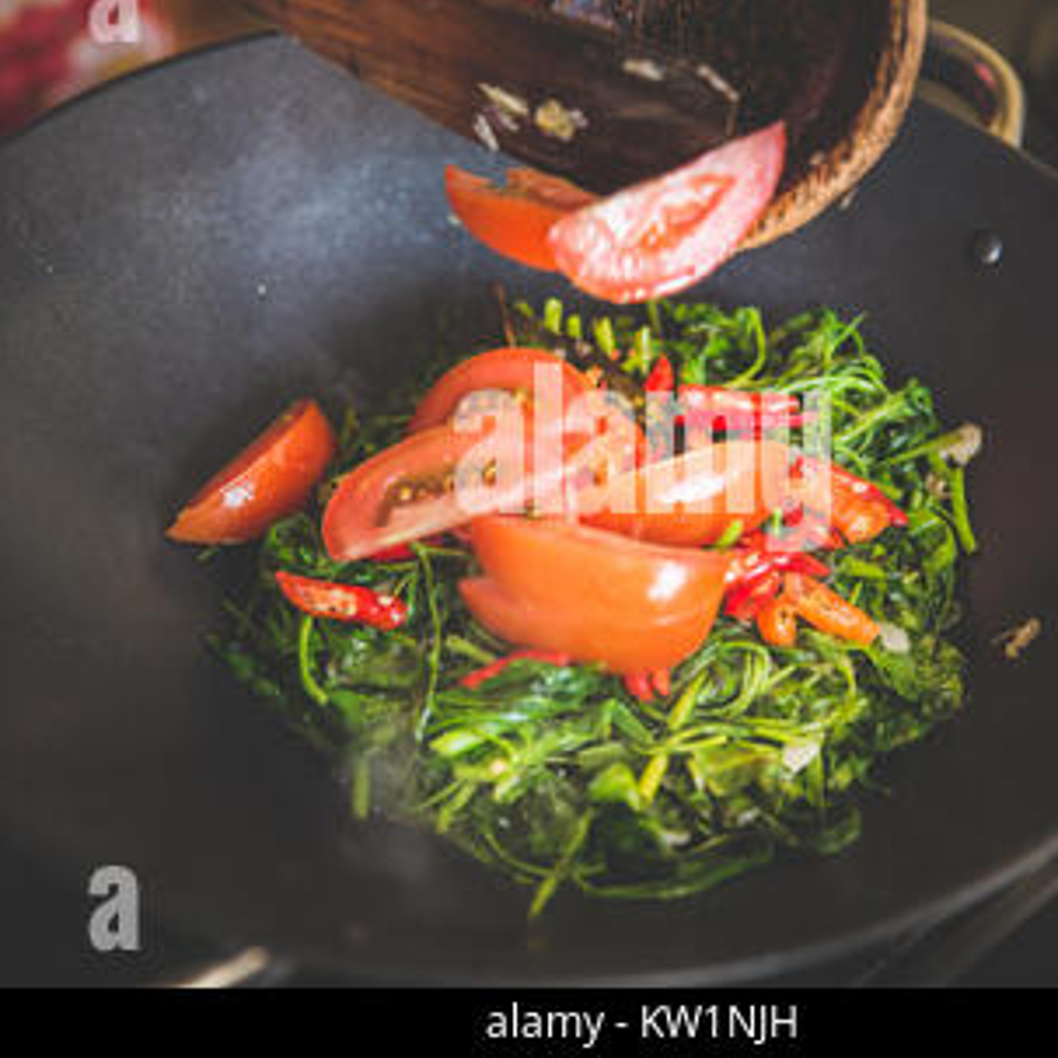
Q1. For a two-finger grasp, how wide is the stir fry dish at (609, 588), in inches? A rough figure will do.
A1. 7 in

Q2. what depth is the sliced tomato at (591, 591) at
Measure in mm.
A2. 411 mm

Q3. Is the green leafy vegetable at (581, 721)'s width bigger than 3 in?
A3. yes

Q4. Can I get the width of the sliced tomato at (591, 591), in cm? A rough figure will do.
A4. 3 cm

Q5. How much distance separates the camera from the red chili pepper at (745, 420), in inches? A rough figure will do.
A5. 19 in

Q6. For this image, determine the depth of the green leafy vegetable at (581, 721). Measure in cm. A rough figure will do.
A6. 43 cm

